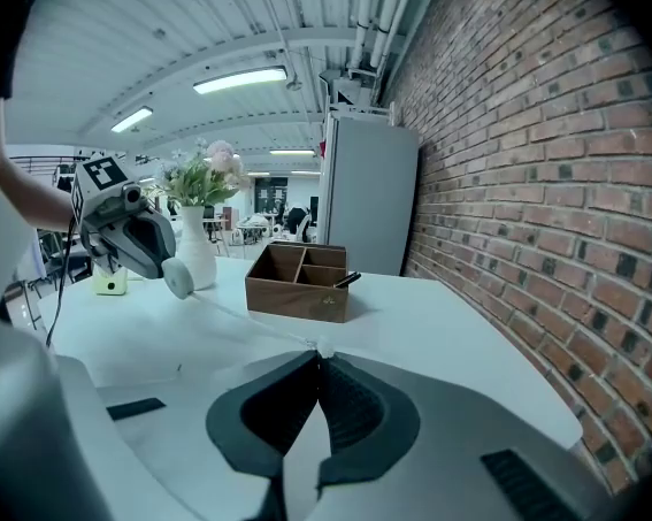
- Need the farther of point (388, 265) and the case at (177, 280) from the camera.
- That's point (388, 265).
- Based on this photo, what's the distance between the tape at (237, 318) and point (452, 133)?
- They're about 111.8 cm apart.
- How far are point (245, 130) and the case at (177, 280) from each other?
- 460.8 cm or so.
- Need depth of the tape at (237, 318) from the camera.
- The camera is 29.7 cm from the tape at (237, 318).
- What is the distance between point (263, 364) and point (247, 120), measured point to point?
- Looks like 445.6 cm.
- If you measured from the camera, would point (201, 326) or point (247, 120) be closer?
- Going with point (201, 326).
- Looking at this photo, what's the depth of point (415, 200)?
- 106.9 cm, roughly.
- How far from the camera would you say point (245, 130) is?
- Maybe 324.2 cm.
